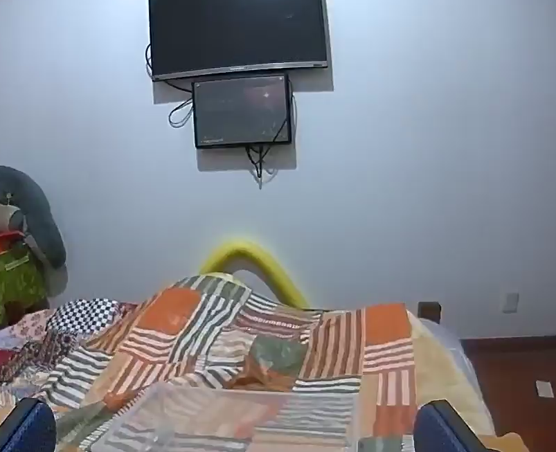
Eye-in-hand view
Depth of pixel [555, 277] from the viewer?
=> approx. 178.1 centimeters
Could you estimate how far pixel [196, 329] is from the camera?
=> approx. 93.9 centimeters
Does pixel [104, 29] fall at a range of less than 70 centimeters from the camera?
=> no
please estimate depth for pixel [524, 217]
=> approx. 174.7 centimeters
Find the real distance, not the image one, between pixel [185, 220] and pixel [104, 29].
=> approx. 99.4 centimeters
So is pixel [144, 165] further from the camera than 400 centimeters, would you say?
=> no
